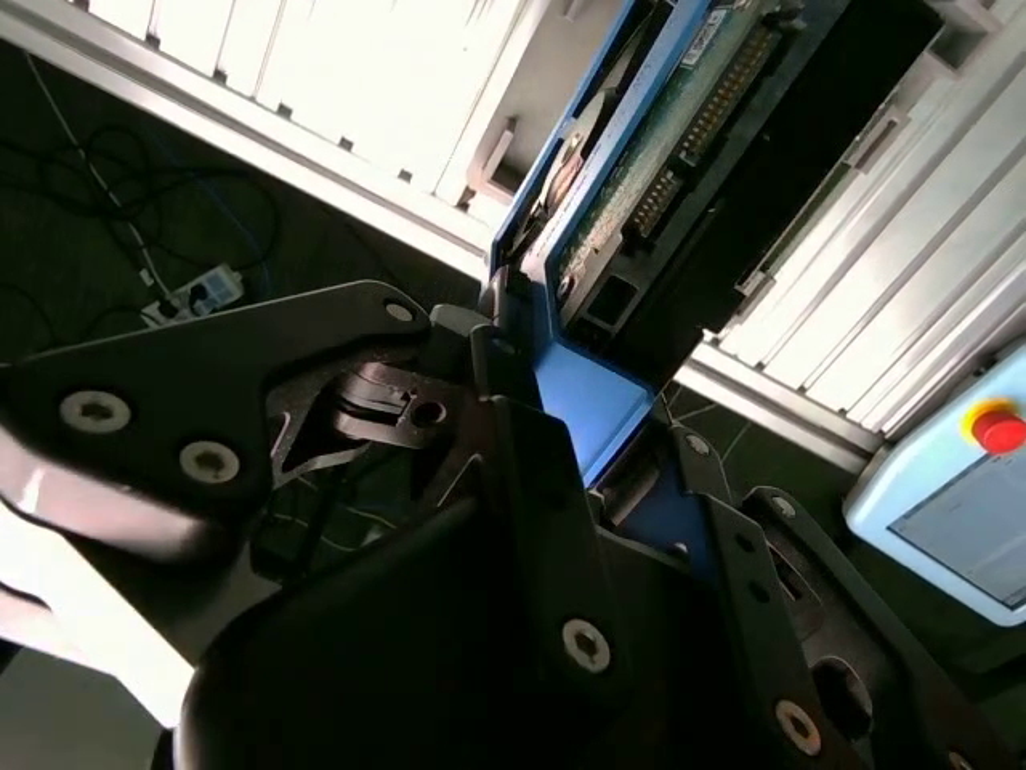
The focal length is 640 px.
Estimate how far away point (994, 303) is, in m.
0.43
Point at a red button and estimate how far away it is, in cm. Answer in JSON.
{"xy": [999, 429], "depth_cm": 41.5}
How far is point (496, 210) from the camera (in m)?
0.40
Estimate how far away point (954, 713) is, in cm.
9.0
